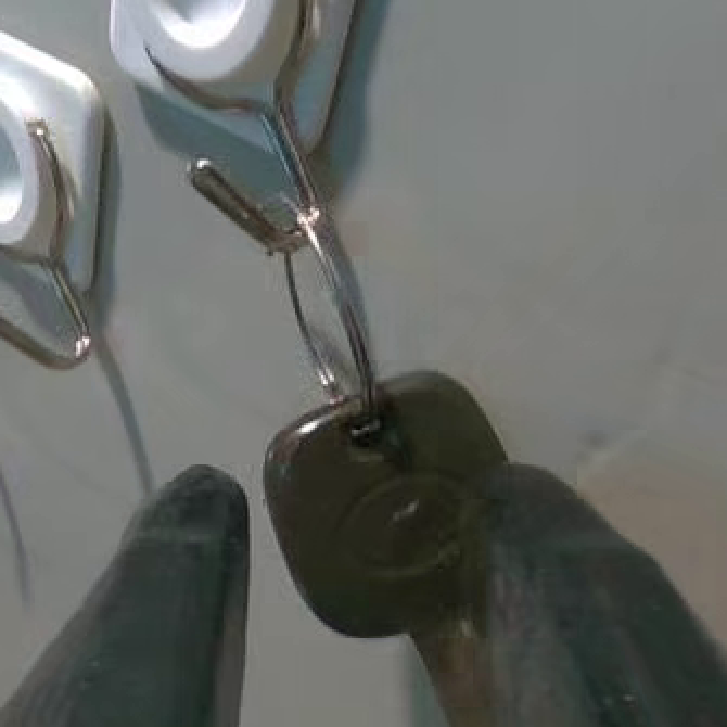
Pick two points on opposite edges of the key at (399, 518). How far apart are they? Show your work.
Real size: about 3.2 cm
Opposite edges: (352, 400), (439, 618)
Apparent size = sqrt((439 - 352)^2 + (618 - 400)^2) = 235 px
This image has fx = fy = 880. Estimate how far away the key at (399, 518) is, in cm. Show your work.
Depth = focal length * real size / apparent size = 880 * 3.2 / 235 = 12.0 cm
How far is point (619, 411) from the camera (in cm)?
10.4
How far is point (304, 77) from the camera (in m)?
0.113
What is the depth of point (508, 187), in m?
0.103
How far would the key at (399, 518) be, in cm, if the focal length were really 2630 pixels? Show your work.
Depth = focal length * real size / apparent size = 2630 * 3.2 / 235 = 35.8 cm
